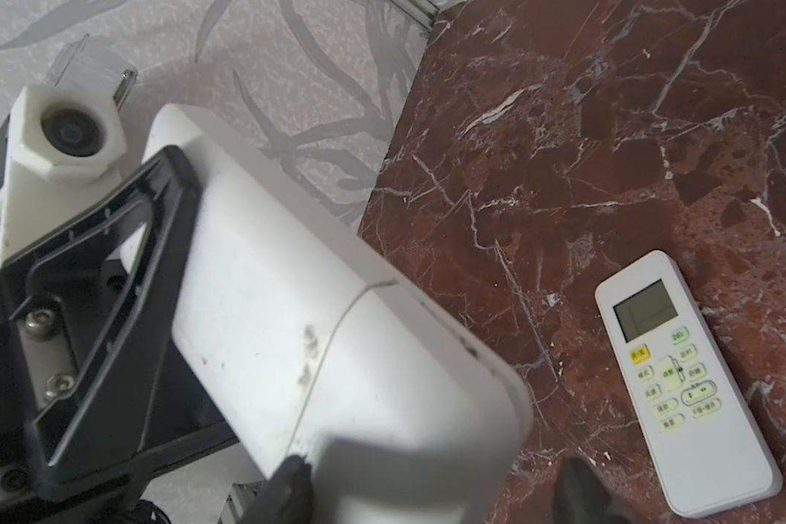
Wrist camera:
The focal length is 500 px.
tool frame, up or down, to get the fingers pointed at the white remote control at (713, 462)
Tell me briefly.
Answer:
Move the gripper down.
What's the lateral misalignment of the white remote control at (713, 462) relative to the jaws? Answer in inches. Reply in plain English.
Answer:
5.7 in to the right to line up with the white remote control.
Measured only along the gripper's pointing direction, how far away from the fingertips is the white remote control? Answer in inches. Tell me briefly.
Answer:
4.1 in or so.
